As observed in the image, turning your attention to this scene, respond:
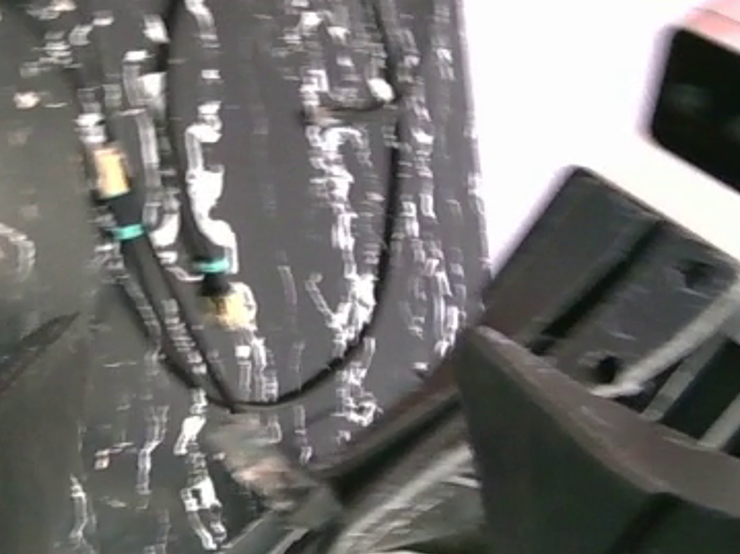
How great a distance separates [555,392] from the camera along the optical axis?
0.113 metres

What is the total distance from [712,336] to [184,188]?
0.282 m

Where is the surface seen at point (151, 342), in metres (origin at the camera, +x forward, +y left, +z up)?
(0.393, 0.109, -0.033)

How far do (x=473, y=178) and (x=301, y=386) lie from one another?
328 mm

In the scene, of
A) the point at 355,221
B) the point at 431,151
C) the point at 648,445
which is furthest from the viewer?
the point at 431,151

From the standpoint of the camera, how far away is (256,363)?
0.471m

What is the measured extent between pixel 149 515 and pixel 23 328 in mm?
125

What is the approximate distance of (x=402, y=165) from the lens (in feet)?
2.083

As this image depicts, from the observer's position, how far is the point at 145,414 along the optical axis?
1.278 ft

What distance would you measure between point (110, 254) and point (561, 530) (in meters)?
0.302

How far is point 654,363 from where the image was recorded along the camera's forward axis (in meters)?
0.196

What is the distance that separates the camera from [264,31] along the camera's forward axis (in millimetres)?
470

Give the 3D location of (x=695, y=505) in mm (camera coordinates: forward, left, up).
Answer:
(73, -28, -20)

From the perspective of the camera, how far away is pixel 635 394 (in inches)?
7.79

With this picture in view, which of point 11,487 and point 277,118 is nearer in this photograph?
point 11,487

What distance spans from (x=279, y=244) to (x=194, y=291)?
0.082 meters

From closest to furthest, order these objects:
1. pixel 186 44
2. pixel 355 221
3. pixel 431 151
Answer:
pixel 186 44 < pixel 355 221 < pixel 431 151

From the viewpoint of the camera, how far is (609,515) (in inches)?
3.56

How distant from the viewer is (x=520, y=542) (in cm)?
12.1

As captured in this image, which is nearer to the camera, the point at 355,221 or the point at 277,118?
the point at 277,118

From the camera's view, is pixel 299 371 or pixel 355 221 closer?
pixel 299 371

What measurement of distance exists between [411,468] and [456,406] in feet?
0.067

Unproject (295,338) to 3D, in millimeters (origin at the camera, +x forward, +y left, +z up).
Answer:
(506, 48, -38)
